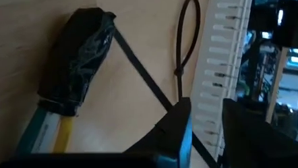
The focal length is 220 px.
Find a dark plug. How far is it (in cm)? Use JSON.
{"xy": [77, 60], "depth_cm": 8.5}
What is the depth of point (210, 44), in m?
0.28
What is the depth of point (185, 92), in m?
0.26
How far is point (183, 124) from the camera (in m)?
0.07
